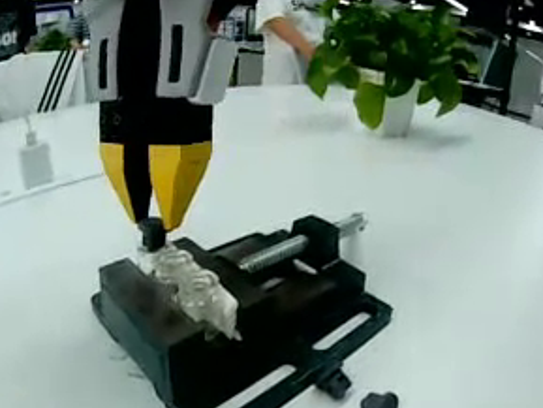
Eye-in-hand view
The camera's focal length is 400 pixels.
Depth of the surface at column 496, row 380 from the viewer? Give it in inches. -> The camera is 7.6 inches from the surface at column 496, row 380.
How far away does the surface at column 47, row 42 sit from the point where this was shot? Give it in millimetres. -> Somewhere near 2508 millimetres.
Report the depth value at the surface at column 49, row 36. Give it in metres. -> I'd estimate 2.539 metres.
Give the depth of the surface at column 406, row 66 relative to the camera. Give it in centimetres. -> Its depth is about 68.7 centimetres.
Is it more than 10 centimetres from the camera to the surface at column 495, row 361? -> Yes
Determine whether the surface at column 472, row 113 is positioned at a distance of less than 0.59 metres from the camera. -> No
